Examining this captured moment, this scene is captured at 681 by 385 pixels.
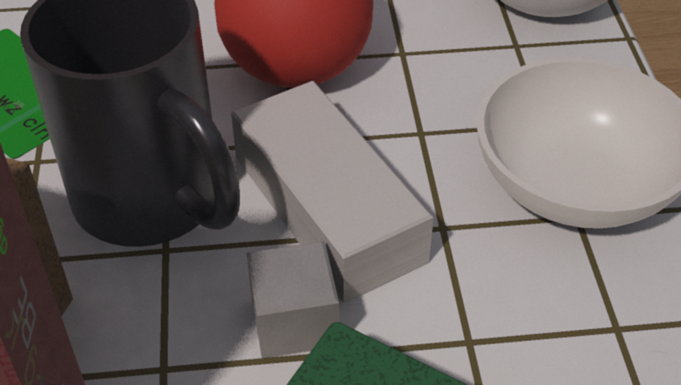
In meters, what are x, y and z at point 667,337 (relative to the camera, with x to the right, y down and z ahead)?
(0.128, 0.057, 0.391)

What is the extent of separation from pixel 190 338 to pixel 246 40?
5.57 inches

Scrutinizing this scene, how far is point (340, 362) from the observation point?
1.121 ft

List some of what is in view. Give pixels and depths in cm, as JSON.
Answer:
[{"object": "block", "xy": [332, 188], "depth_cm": 40.4}, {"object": "mug", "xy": [131, 117], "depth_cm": 37.0}]

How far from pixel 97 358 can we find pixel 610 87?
0.256 meters

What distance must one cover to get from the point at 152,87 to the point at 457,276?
14.6 centimetres

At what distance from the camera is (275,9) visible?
0.441m

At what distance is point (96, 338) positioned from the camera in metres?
0.391

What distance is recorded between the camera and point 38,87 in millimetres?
374

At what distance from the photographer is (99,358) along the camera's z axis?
1.261 feet

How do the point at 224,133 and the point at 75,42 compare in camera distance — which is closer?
the point at 75,42

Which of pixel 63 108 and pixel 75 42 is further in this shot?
pixel 75 42

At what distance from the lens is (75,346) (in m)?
0.388

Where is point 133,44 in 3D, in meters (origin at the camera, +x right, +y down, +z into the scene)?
(-0.088, -0.063, 0.423)

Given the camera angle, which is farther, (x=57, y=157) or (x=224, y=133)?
(x=224, y=133)

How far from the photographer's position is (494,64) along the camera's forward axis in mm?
504

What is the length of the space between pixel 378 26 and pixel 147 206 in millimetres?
181

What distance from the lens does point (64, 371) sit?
314mm
